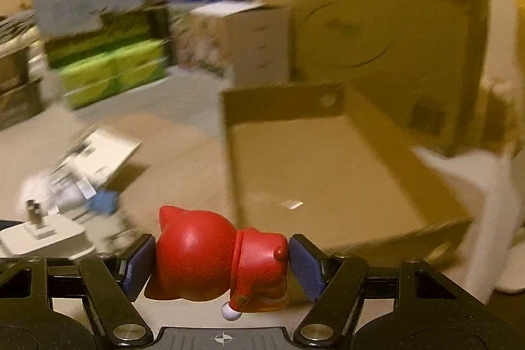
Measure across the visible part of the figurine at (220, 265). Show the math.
Real size: about 5.3 cm
Opposite edges: (156, 254), (286, 278)
Size in the image = sqrt((286 - 156)^2 + (278 - 254)^2) = 132 px
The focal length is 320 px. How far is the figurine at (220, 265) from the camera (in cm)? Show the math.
Distance from the camera = focal length * real size / size in the image = 320 * 5.3 / 132 = 12.8 cm
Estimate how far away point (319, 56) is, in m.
0.516
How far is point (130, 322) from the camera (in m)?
0.060
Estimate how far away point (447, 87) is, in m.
0.354
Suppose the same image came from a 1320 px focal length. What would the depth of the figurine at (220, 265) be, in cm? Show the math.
Distance from the camera = focal length * real size / size in the image = 1320 * 5.3 / 132 = 53.0 cm
